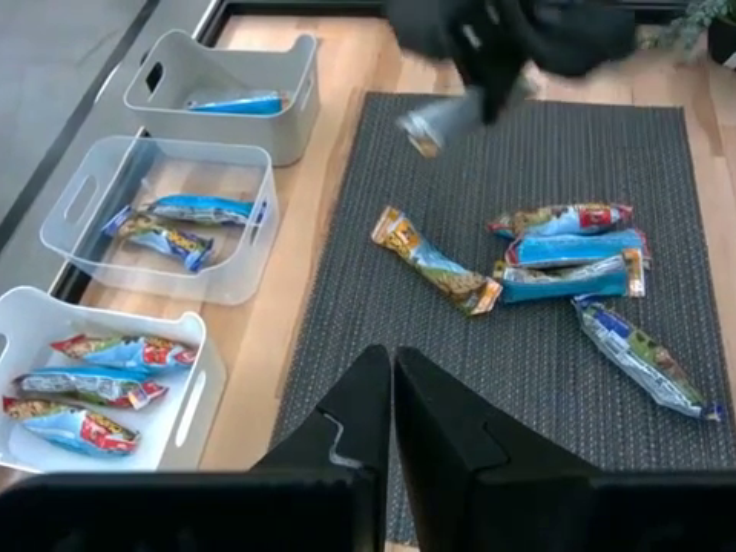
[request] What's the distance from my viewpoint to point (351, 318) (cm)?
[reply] Somewhere near 46.0 cm.
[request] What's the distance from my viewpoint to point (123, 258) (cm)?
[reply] Somewhere near 51.0 cm.
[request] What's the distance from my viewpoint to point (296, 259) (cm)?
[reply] Somewhere near 49.8 cm.
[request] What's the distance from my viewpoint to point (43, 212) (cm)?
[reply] Somewhere near 170.5 cm.
